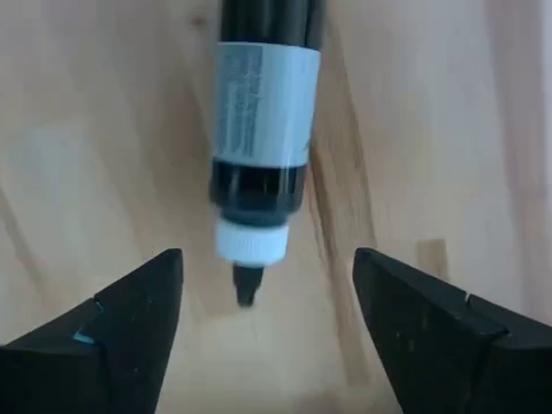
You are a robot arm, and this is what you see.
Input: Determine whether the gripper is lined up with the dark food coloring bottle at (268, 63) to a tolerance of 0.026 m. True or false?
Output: false
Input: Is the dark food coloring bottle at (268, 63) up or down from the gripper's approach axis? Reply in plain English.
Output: Shift up.
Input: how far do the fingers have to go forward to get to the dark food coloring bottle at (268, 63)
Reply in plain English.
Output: 0.025 m along the approach axis.
